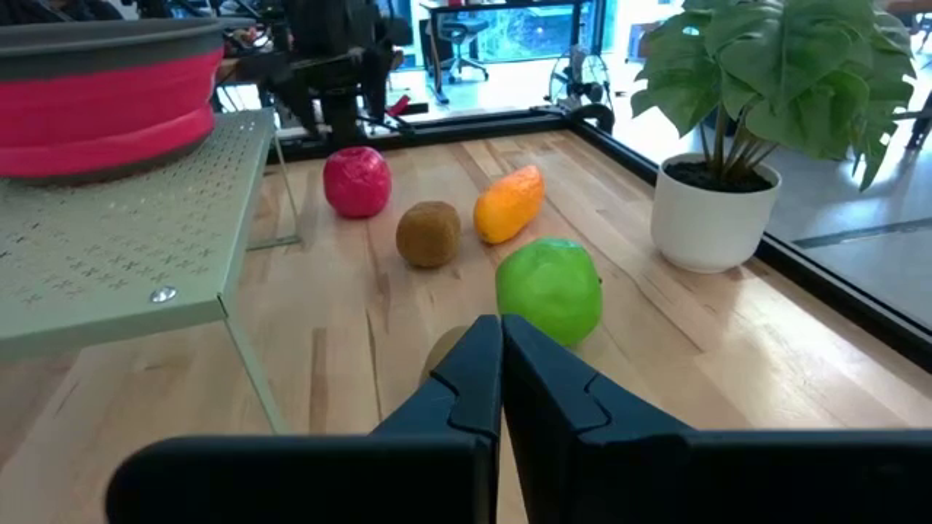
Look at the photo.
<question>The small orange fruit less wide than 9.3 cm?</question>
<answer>yes</answer>
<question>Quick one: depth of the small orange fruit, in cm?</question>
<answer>The distance from the camera to the small orange fruit is 46.6 cm.</answer>
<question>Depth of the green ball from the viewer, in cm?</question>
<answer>The distance between the lens and the green ball is 30.9 cm.</answer>
